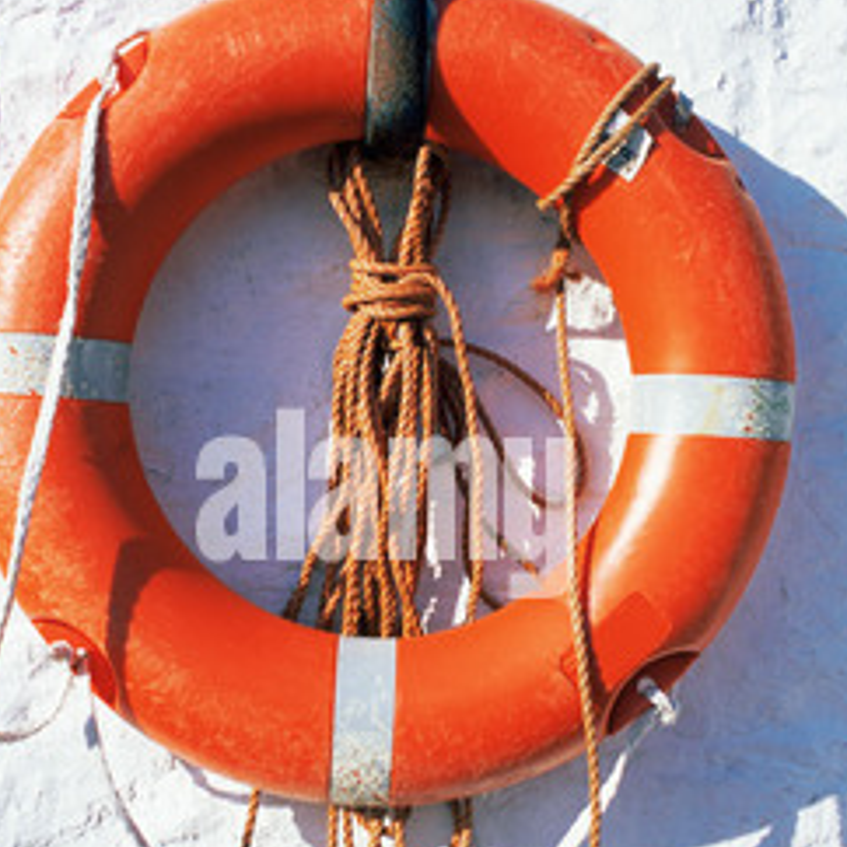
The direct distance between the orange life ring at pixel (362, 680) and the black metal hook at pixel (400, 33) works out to 0.57 m.
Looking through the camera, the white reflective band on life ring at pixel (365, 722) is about 1.91 m away.
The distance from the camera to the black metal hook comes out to 1.91 m.
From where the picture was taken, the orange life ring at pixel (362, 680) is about 1.93 m away.
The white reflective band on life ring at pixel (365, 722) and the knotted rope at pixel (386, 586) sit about 0.15 m from each other.
